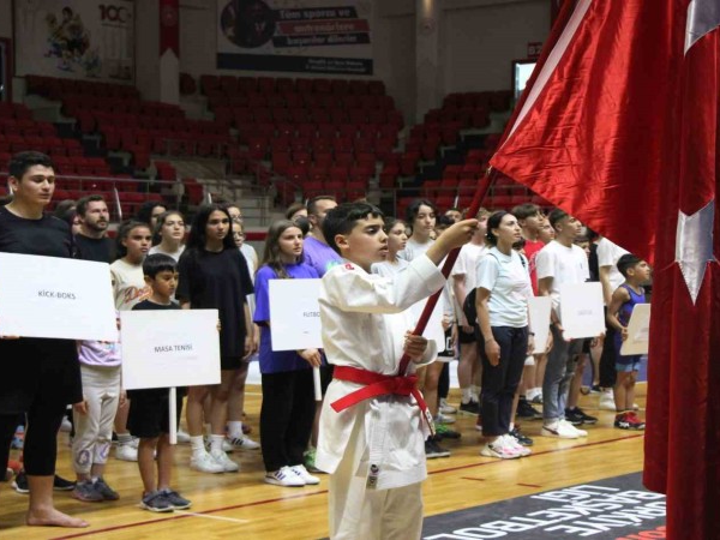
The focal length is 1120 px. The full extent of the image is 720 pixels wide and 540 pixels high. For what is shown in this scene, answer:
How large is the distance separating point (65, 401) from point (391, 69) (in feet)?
69.9

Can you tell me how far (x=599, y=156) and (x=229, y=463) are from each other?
4371 millimetres

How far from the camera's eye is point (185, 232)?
8.29 m

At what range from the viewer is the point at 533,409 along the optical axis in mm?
9650

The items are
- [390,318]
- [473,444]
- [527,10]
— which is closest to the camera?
[390,318]

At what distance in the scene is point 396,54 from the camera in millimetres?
25965

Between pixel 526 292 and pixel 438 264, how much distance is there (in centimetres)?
434

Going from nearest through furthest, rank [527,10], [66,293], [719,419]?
[719,419] → [66,293] → [527,10]

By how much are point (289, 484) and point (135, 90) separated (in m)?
17.8

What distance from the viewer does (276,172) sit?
21.9 meters

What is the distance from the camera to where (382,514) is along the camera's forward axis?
405cm

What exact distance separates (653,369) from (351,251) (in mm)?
1292

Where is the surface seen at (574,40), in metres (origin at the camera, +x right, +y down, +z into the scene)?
(0.68, -0.73, 3.55)

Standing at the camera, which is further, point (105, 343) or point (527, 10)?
point (527, 10)

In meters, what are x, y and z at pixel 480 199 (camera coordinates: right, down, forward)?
(0.38, -0.22, 3.49)

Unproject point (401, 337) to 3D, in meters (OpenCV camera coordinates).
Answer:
(0.15, 0.25, 4.14)

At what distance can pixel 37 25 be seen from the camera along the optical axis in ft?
73.6

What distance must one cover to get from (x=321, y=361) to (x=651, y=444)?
362 cm

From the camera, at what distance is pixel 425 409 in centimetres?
419

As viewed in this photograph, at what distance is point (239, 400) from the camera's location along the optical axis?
793cm

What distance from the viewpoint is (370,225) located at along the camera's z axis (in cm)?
427

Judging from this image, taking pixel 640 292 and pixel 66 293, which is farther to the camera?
pixel 640 292

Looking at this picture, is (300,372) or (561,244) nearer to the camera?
(300,372)
